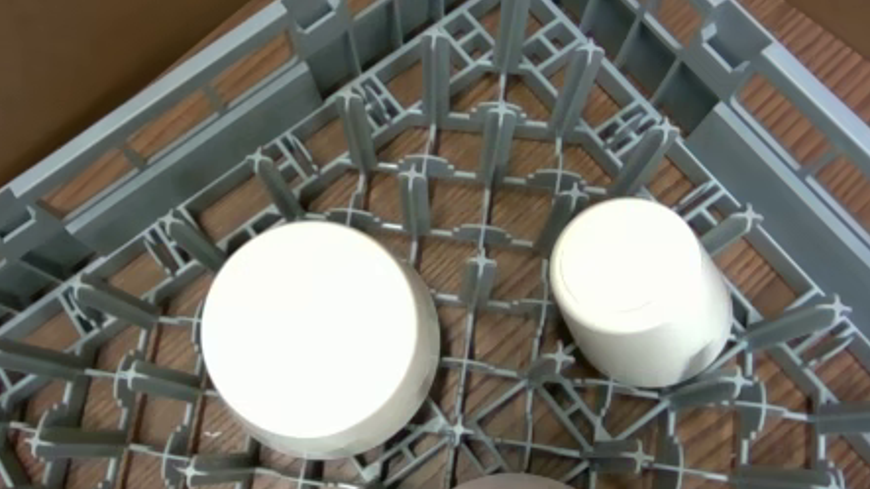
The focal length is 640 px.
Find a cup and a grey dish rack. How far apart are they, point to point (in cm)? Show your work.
Cup: pixel (639, 287), depth ≈ 24.9 cm
Grey dish rack: pixel (311, 146), depth ≈ 39.8 cm
Offset in the image plane ≈ 17.0 cm
Depth offset = 39.8 - 24.9 = 14.9 cm
Total distance = √(offset in the image plane² + depth offset²) = √(17.0² + 14.9²) = 22.6 cm
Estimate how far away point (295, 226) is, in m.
0.293
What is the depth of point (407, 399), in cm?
28.5
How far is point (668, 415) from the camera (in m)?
0.339
